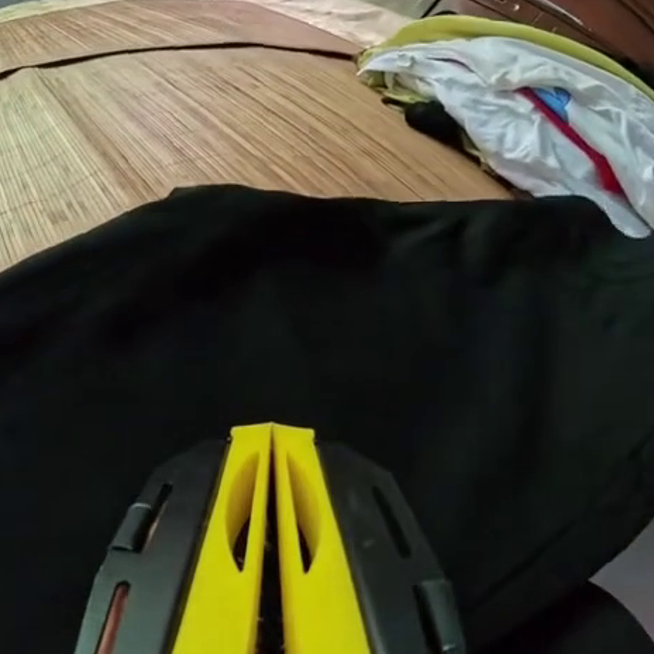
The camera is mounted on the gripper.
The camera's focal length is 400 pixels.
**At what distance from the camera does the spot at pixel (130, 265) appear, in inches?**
Roughly 8.9 in from the viewpoint.

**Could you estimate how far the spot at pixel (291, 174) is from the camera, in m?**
Around 0.411 m.

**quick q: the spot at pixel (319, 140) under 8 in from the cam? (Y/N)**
N

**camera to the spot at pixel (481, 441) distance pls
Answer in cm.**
That's 21.9 cm.

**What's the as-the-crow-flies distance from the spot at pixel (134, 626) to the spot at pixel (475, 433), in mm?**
About 211 mm apart.

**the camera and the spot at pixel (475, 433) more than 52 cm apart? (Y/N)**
N

